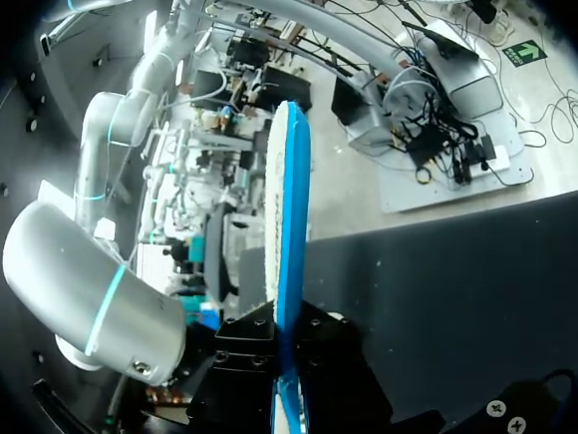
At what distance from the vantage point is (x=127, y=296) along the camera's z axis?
120 millimetres

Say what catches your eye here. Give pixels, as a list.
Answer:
- insole (288, 221)

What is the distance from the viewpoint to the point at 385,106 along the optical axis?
0.705 meters

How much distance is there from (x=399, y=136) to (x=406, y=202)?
0.313m

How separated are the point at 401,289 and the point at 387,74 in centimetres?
87.7

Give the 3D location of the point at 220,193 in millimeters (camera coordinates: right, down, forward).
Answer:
(-1448, -518, 4309)

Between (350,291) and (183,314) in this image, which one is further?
(350,291)

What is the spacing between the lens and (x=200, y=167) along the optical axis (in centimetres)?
364.1

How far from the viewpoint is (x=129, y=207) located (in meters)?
4.596

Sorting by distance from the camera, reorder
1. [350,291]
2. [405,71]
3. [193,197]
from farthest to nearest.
[193,197] > [405,71] > [350,291]

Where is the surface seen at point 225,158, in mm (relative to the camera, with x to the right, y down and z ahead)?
(-1300, -1223, 4103)

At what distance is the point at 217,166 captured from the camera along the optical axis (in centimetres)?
405.8

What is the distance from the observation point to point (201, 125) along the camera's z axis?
2.003 metres

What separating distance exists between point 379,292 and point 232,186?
337.0cm

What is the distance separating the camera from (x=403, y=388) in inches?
6.26

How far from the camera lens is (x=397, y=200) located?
36.72 inches

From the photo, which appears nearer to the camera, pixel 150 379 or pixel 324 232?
pixel 150 379

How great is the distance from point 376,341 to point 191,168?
399.9cm
